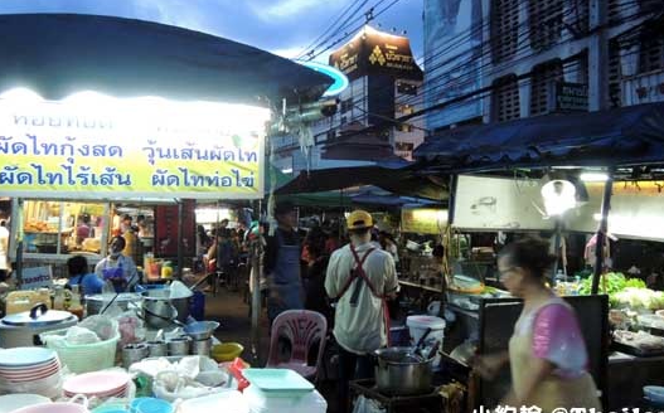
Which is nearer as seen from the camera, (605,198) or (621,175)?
(605,198)

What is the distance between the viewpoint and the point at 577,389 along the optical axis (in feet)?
8.43

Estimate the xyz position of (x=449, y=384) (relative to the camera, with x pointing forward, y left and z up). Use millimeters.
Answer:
(4003, -941, -1432)

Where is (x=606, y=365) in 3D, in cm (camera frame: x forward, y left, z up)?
(421, -232, -135)

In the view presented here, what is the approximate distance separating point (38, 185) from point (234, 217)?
22.2m

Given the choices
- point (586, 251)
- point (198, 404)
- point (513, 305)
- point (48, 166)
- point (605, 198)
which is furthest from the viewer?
point (586, 251)

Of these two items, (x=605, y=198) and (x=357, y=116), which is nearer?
(x=605, y=198)

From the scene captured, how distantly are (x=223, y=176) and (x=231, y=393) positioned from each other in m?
1.80

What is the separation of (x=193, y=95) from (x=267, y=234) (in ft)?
7.88

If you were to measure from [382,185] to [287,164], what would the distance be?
990 inches

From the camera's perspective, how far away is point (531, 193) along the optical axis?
7061mm

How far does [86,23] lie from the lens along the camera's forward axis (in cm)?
278

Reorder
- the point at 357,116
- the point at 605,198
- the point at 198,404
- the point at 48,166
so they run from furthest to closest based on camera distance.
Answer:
the point at 357,116 → the point at 605,198 → the point at 48,166 → the point at 198,404

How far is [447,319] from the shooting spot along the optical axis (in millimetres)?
5585

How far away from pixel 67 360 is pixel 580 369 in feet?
8.69

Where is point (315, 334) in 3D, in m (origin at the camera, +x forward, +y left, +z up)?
(5.29, 0.17, -1.35)

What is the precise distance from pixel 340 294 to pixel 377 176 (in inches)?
125

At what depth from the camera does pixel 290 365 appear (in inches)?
198

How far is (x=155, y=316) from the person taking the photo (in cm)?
359

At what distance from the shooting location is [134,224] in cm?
1212

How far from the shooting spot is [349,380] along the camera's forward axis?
452 cm

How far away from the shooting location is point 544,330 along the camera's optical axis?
252 centimetres
